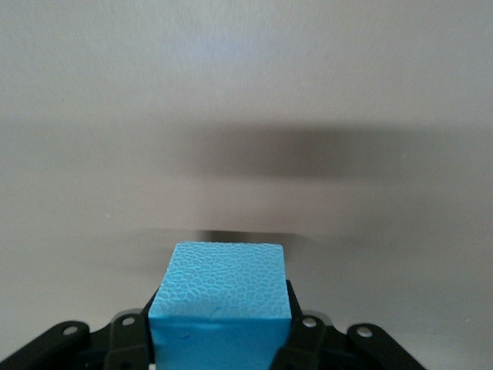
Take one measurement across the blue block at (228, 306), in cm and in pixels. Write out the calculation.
Real span ≈ 5.7 cm
Opposite edges: (152, 306), (289, 306)
Apparent span = 289 - 152 = 137 px
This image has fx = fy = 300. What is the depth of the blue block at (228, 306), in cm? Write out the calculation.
Depth = focal length · real span / apparent span = 300 · 5.7 / 137 = 12.5 cm
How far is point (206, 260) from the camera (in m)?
0.15
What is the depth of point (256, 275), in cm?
14.3
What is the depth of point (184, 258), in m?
0.16
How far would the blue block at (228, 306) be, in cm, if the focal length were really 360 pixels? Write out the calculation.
Depth = focal length · real span / apparent span = 360 · 5.7 / 137 = 15.0 cm
